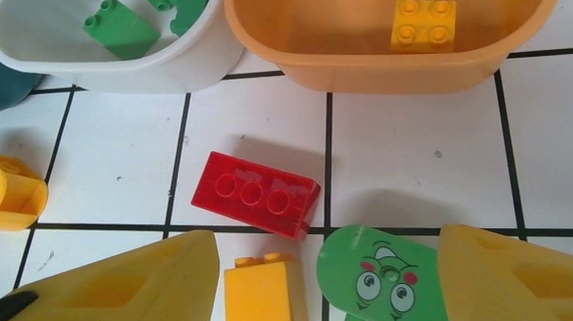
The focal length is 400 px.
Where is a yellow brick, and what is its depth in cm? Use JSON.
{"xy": [262, 298], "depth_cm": 18.2}
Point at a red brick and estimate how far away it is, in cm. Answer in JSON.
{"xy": [256, 195], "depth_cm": 21.2}
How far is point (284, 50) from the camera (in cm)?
26.1
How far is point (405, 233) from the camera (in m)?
0.208
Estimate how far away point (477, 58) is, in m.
0.167
